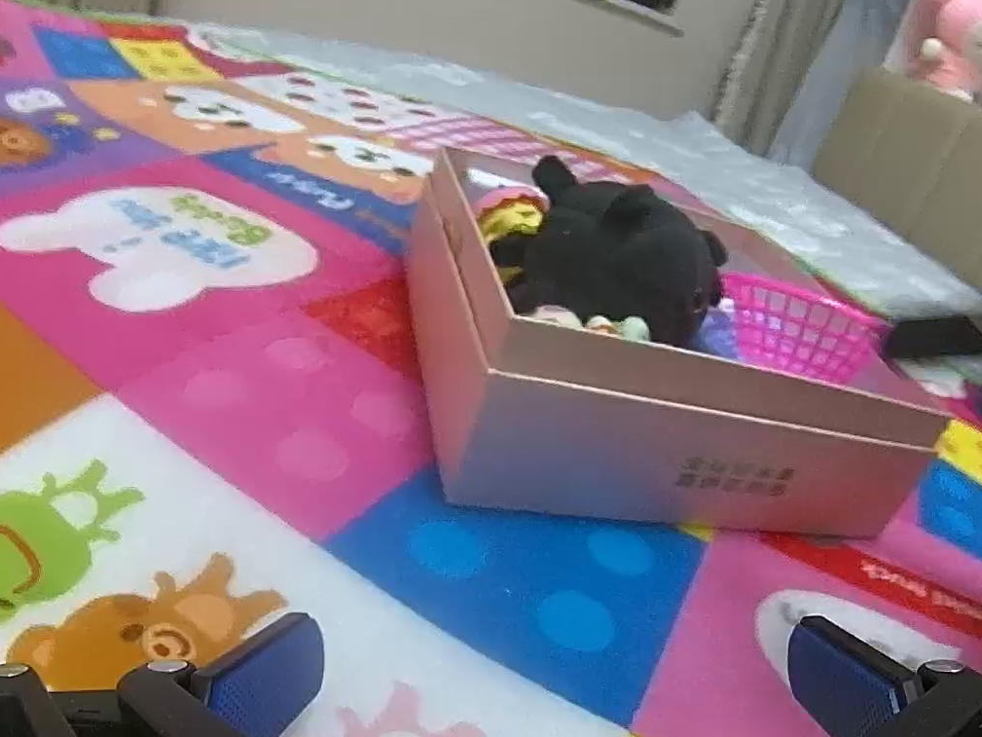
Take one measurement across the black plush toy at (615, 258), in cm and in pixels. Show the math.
Actual size ≈ 7.7 cm
Opposite edges: (534, 233), (721, 291)
Size in the image = sqrt((721 - 534)^2 + (291 - 233)^2) = 196 px
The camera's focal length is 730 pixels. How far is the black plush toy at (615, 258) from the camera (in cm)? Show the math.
Distance = focal length * actual size / size in the image = 730 * 7.7 / 196 = 28.7 cm
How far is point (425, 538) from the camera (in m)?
0.211
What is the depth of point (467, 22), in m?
1.852
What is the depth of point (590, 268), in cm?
26.6
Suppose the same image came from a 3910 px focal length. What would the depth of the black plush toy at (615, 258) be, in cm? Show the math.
Distance = focal length * actual size / size in the image = 3910 * 7.7 / 196 = 153.6 cm
